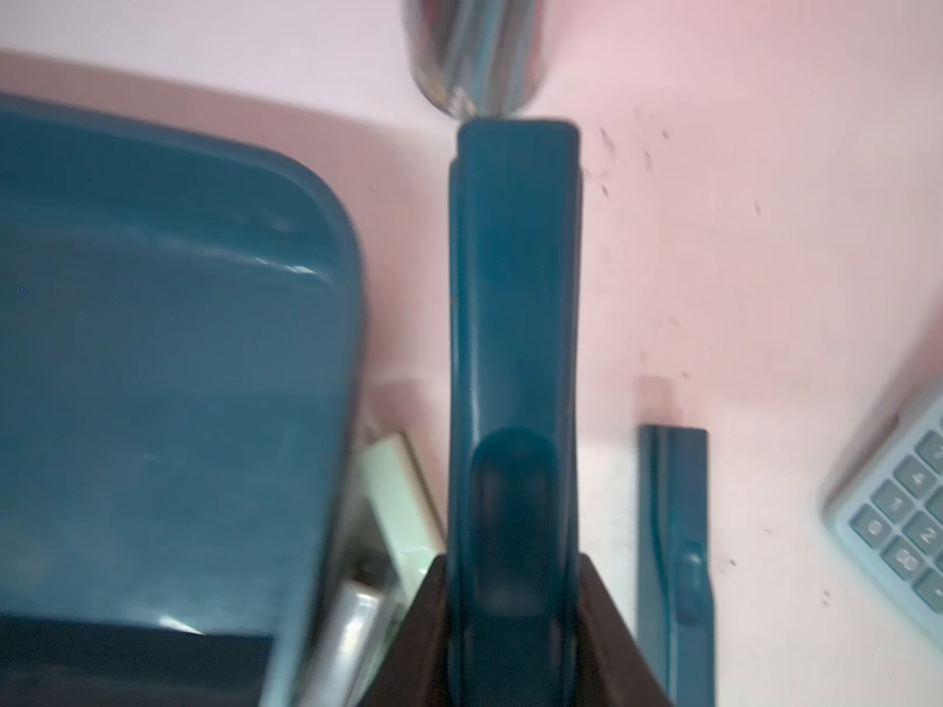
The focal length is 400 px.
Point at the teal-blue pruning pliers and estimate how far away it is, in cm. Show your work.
Location: (512, 306)
Endpoints: (451, 411), (575, 412)
Size in pixels = sqrt((575 - 451)**2 + (412 - 411)**2) = 124 px
Real size ~ 2.2 cm
Depth = focal length * real size / size in pixels = 400 * 2.2 / 124 = 7.1 cm
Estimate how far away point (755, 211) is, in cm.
24.1
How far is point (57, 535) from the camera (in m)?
0.186
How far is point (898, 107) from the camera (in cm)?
26.0
